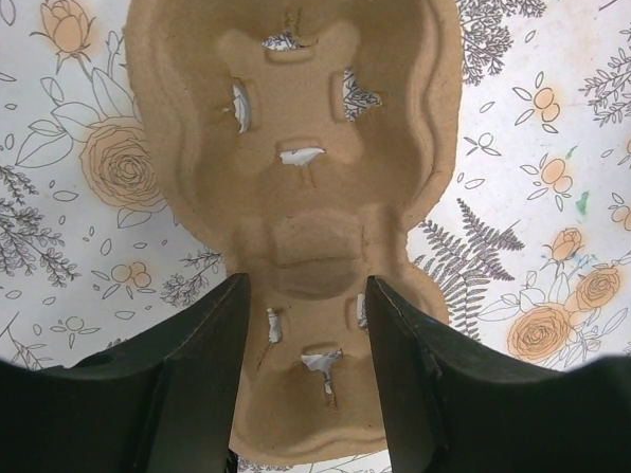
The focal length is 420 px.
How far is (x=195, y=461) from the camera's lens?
0.081 meters

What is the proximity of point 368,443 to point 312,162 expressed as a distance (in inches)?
5.26

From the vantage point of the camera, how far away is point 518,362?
0.078 m

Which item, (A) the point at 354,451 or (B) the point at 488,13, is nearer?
(B) the point at 488,13

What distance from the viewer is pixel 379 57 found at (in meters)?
0.152

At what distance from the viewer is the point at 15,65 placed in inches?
6.10

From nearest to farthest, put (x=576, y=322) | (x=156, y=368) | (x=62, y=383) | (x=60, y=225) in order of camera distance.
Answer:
1. (x=62, y=383)
2. (x=156, y=368)
3. (x=60, y=225)
4. (x=576, y=322)

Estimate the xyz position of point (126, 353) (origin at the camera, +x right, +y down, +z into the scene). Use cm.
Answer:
(-3.6, 2.2, 7.8)

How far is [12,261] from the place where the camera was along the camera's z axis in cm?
18.3

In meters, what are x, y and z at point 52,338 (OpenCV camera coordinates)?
(-0.129, 0.050, 0.200)

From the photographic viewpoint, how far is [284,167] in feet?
0.580

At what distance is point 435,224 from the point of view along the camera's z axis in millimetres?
206

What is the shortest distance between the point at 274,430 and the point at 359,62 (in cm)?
16.8

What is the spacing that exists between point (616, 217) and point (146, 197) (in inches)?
9.35

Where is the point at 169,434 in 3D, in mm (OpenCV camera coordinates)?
(-24, 32, 67)

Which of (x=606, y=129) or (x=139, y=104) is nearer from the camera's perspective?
(x=139, y=104)

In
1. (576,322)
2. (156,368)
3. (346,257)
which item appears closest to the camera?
(156,368)

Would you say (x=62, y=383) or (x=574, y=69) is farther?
(x=574, y=69)

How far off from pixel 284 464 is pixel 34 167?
0.563ft

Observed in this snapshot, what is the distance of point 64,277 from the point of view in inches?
7.46

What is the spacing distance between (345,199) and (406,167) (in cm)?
2.5

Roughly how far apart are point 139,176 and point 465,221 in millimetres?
155

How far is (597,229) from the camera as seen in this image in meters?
0.221
